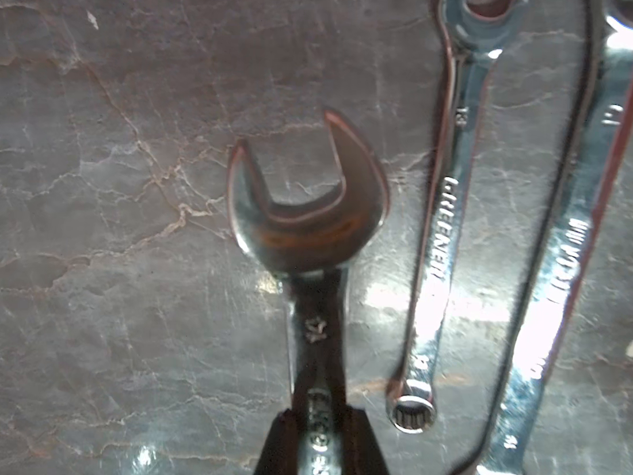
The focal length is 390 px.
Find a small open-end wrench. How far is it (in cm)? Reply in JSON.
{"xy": [475, 35], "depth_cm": 12.3}
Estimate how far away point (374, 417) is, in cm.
17.7
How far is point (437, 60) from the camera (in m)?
0.127
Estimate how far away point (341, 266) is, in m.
0.075
